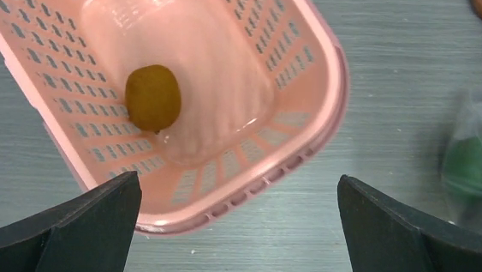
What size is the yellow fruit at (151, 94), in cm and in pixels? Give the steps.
Physical size ≈ 6.7 cm
Endpoints: (146, 66), (159, 130)
Size in pixels = √((159 - 146)² + (130 - 66)²) = 65 px
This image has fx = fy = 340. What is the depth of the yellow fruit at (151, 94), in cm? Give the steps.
Distance from the camera = focal length × physical size / size in pixels = 340 × 6.7 / 65 = 35.0 cm
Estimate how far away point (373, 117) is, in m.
0.402
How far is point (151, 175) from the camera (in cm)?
31.4
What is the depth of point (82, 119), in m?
0.265
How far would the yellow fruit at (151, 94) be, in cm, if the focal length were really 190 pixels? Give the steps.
Distance from the camera = focal length × physical size / size in pixels = 190 × 6.7 / 65 = 19.6 cm
